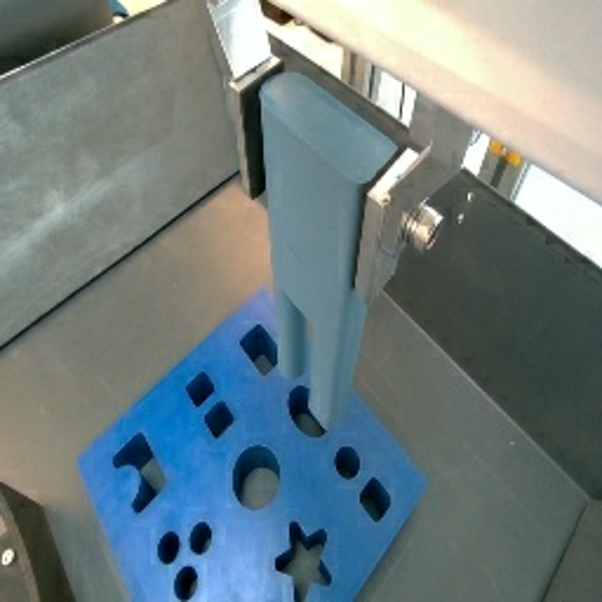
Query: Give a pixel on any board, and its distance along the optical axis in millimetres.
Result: (168, 473), 330 mm
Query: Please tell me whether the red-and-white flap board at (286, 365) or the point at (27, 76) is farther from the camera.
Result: Red-and-white flap board not found.
